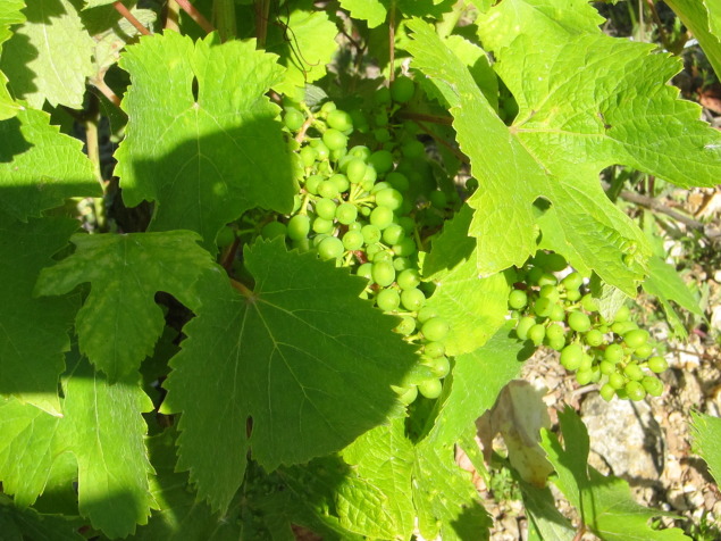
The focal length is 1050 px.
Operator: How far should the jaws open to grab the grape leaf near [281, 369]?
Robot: 4.3 inches
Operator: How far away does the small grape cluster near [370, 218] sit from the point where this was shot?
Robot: 19.0 inches
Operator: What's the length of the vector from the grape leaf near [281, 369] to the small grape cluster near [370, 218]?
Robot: 3.2 inches
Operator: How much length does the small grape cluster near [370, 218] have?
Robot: 5.7 inches
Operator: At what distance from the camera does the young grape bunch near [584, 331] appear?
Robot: 19.6 inches
